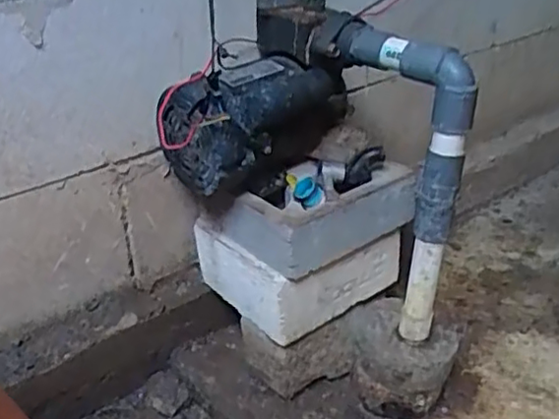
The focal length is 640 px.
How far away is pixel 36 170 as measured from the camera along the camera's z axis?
700 mm

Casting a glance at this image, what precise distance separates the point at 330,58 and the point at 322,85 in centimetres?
3.0

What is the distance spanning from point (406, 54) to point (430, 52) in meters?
0.03

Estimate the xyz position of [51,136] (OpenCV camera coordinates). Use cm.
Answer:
(-25.2, -8.1, 69.8)

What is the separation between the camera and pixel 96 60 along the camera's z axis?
0.70m

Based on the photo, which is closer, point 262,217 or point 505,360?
point 262,217

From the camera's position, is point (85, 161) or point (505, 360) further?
point (505, 360)

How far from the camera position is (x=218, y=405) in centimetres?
83.4

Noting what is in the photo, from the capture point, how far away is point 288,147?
0.78 metres

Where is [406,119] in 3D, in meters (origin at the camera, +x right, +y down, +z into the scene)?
(0.185, -0.131, 0.944)

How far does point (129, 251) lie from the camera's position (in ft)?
2.71

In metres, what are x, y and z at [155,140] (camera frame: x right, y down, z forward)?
(-0.149, -0.084, 0.766)

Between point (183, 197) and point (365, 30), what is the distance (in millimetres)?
321

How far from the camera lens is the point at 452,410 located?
0.83 m

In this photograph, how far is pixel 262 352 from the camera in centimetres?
82.1

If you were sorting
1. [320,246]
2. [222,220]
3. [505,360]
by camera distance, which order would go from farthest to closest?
[505,360]
[222,220]
[320,246]

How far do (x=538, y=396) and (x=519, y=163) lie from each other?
0.48 metres

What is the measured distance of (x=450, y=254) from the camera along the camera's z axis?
43.26 inches

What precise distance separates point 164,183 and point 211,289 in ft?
0.54

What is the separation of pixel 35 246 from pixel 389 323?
0.44 metres

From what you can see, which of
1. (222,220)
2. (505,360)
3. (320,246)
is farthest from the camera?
(505,360)

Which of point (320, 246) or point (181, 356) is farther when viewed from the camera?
point (181, 356)

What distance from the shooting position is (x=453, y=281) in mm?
1032
